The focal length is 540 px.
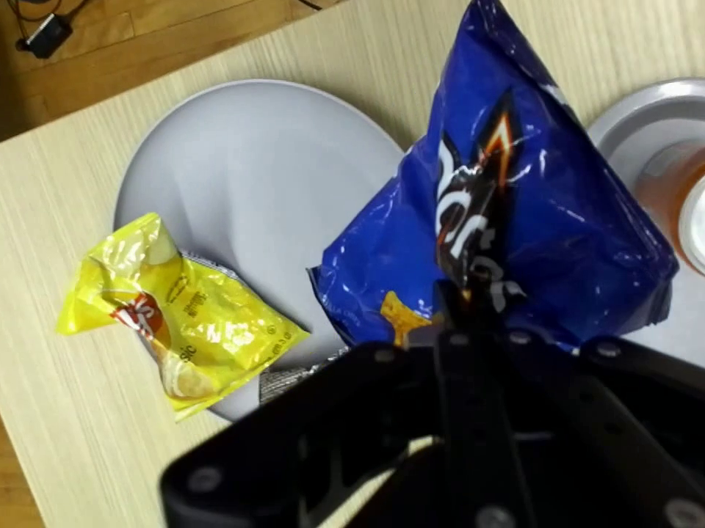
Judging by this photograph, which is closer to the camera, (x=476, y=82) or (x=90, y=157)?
(x=476, y=82)

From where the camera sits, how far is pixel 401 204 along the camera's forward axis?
0.586ft

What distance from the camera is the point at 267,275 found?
403 millimetres

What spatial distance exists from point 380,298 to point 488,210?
0.058 meters

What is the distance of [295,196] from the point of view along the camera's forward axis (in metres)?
0.382

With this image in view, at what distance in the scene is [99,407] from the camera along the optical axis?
1.616 ft

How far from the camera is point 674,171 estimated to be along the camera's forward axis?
0.245 meters

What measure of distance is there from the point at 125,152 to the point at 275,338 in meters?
0.188

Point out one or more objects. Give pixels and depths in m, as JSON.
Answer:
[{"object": "bag", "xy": [562, 241], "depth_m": 0.143}]

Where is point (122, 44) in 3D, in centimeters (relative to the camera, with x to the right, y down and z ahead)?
(-54.8, -52.4, 129.1)

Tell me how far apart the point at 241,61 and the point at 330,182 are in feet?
0.345

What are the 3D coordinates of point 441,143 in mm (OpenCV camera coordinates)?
(26, -35, 155)

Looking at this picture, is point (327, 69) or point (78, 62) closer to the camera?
point (327, 69)

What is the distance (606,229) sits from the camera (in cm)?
14.1

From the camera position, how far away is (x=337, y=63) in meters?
0.355

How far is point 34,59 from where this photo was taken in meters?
1.387

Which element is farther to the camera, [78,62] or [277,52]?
[78,62]

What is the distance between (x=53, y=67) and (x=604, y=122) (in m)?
1.451
